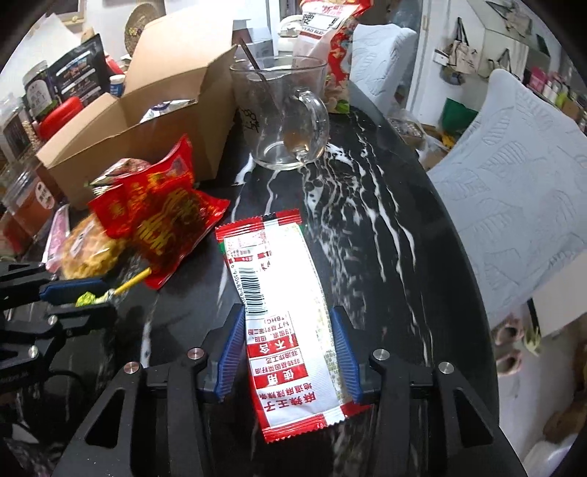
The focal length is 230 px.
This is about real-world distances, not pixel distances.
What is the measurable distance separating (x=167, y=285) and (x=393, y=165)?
26.1cm

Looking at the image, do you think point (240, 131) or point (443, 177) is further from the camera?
point (443, 177)

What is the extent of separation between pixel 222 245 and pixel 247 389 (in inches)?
3.66

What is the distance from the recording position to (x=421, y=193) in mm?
205

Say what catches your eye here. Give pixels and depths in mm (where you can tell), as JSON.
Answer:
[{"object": "glass mug", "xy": [284, 114]}, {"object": "long red-and-white snack packet", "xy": [283, 305], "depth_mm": 119}, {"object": "pale cushioned chair", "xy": [514, 202]}]

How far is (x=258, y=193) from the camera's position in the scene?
206mm

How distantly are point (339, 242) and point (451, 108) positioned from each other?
213.4cm

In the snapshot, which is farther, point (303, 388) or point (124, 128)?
point (124, 128)

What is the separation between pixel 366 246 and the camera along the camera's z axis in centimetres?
17.1

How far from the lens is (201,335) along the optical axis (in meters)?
0.136

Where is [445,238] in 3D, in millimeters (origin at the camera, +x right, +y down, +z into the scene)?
(145, -11, 173)

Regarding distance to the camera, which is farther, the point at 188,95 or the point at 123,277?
the point at 188,95

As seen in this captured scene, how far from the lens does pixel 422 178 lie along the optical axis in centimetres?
22.0

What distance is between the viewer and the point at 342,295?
0.150m

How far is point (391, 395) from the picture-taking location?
0.054 meters

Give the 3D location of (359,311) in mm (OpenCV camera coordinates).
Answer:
(47, 41, 142)

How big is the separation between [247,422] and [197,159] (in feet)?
0.737

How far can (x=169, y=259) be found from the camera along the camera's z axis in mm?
158
